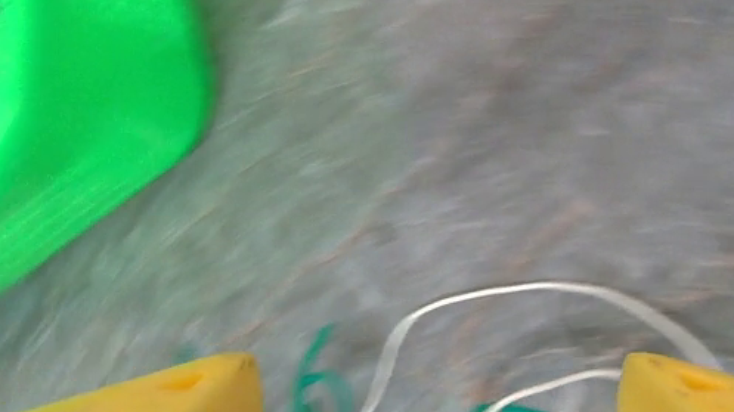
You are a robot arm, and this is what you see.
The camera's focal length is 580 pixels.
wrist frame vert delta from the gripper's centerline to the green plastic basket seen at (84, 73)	Up: 1.9cm
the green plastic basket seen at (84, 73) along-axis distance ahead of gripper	10.6cm
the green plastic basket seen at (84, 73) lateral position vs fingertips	Left: 11.1cm
